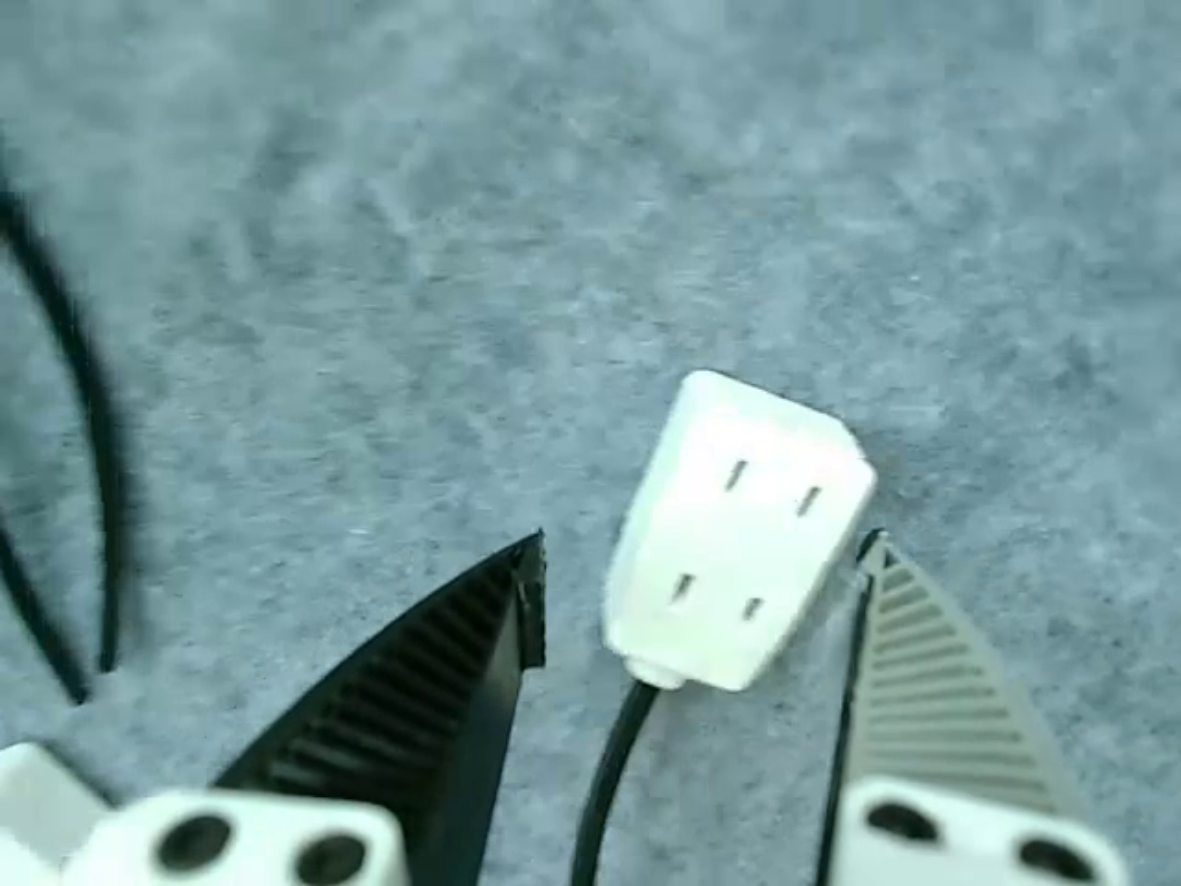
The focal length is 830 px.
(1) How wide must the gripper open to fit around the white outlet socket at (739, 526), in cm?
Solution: 3.3cm
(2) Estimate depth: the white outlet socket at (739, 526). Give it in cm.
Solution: 12.9cm
